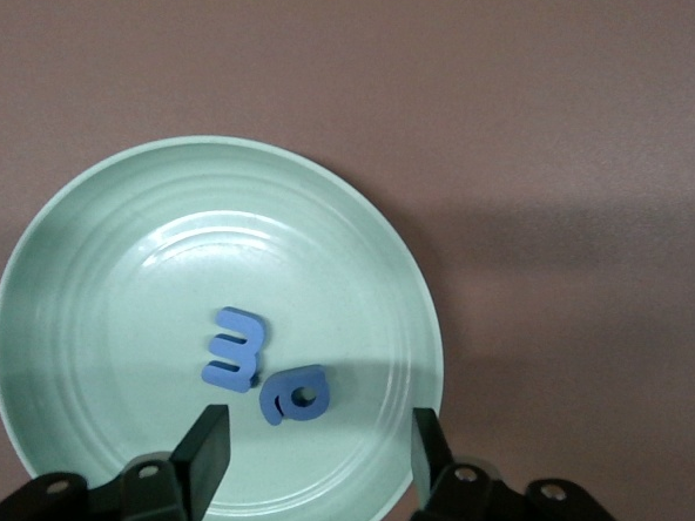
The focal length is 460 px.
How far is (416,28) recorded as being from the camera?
206mm

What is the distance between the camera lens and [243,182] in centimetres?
20.4

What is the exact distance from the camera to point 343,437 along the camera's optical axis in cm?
21.7

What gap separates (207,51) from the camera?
8.31 inches

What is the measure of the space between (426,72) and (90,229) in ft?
0.56

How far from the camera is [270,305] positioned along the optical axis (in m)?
0.22

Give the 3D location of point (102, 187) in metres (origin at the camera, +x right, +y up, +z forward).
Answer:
(-0.107, 0.032, 0.199)

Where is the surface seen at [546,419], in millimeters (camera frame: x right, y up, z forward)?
(97, -78, 219)

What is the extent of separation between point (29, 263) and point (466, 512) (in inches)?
8.04

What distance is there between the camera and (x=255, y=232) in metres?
0.21

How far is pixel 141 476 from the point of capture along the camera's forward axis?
0.11m

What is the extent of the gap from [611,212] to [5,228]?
29.1 centimetres

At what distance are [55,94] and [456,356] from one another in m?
0.23

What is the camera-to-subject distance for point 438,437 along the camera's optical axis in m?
0.13

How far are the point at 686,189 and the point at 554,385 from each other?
0.11m

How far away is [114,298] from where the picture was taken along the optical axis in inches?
8.59

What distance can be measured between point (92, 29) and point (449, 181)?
181mm

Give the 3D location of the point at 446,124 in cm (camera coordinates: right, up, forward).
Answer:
(4.5, 6.2, 20.9)
